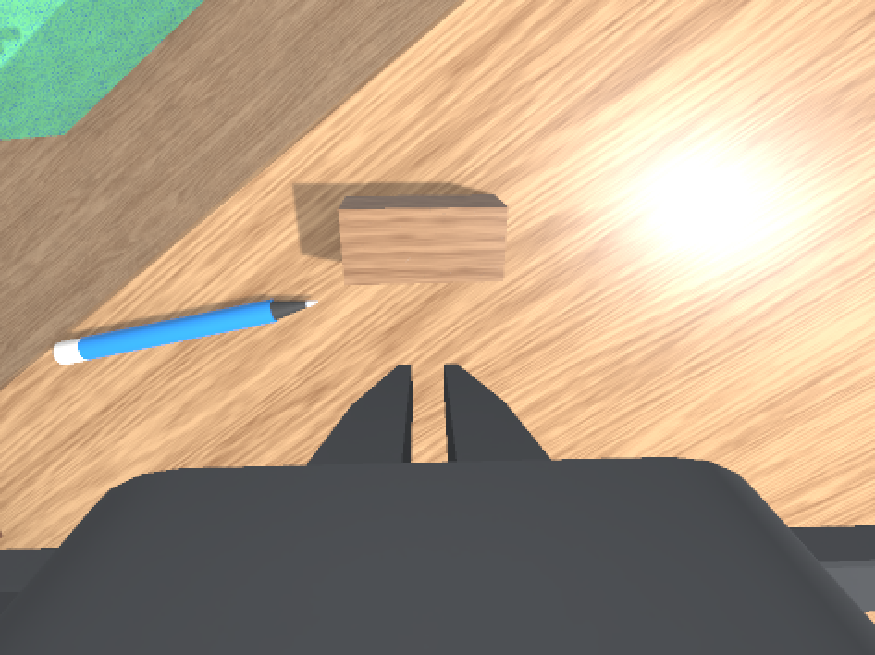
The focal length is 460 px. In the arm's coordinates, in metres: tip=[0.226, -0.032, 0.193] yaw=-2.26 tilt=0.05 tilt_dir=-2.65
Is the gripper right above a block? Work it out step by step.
Block: at (422, 239)
Where the gripper would land: (414, 258)
Error right in the picture ≈ 0.004 m
Error up in the picture ≈ 0.008 m
Picture right, in the arm's axes = (cos(yaw), sin(yaw)) = (cos(-2.26), sin(-2.26)) = (-0.636, -0.772)
Picture up, in the arm's axes = (-sin(yaw), cos(yaw)) = (0.772, -0.636)
Move = error right · picture right + error up · picture up = 0.004 · (-0.636, -0.772) + 0.008 · (0.772, -0.636) = (0.004, -0.008) m
Goal = tip + move = (0.226, -0.032) + (0.004, -0.008) = (0.230, -0.040) m
Distance to move = √(0.004² + (-0.008)²) = 0.009 m
Lined up (within 0.02 m)? 0.009 < 0.02, so yes
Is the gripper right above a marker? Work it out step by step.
Marker: at (176, 330)
Where the gripper would land: (414, 258)
Error right in the picture ≈ -0.112 m
Error up in the picture ≈ -0.038 m
Picture right, in the arm's axes = (cos(yaw), sin(yaw)) = (cos(-2.26), sin(-2.26)) = (-0.636, -0.772)
Picture up, in the arm's axes = (-sin(yaw), cos(yaw)) = (0.772, -0.636)
Move = error right · picture right + error up · picture up = -0.112 · (-0.636, -0.772) + (-0.038) · (0.772, -0.636) = (0.042, 0.111) m
Goal = tip + move = (0.226, -0.032) + (0.042, 0.111) = (0.268, 0.079) m
Distance to move = √(0.042² + 0.111²) = 0.119 m
Lined up (within 0.02 m)? 0.119 ≥ 0.02, so no
